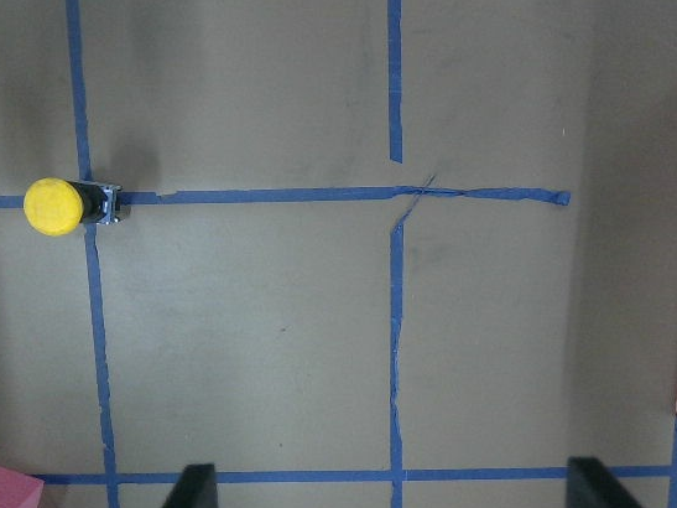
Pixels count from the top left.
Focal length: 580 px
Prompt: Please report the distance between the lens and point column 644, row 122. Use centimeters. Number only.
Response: 44

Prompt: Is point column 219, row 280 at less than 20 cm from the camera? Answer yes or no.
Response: no

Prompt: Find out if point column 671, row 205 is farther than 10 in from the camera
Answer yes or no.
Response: yes

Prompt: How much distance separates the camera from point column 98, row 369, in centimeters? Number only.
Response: 47

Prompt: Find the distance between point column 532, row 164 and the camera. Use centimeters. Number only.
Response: 44

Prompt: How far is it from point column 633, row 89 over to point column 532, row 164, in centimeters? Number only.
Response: 9

